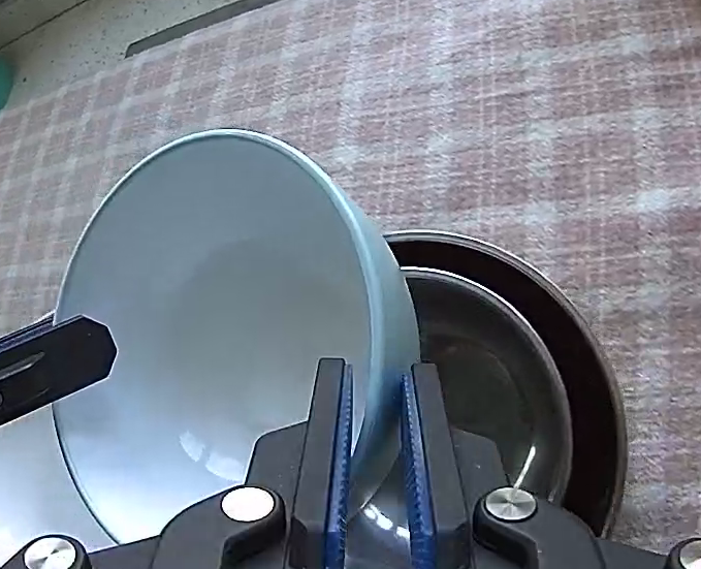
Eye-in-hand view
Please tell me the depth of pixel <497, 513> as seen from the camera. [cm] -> 8.0 cm
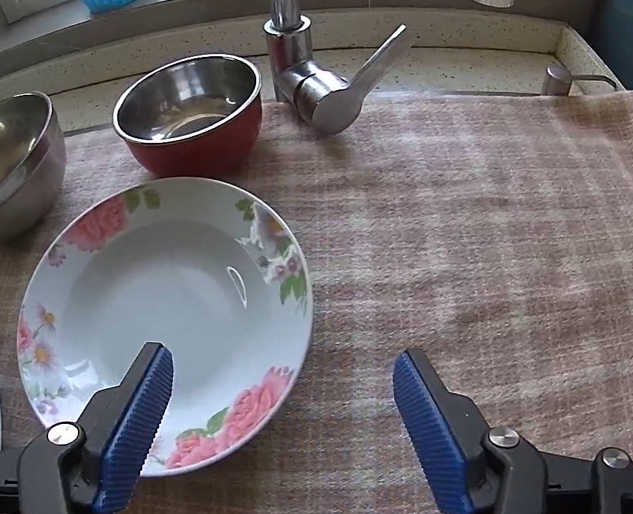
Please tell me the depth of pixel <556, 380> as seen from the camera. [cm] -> 21.1 cm
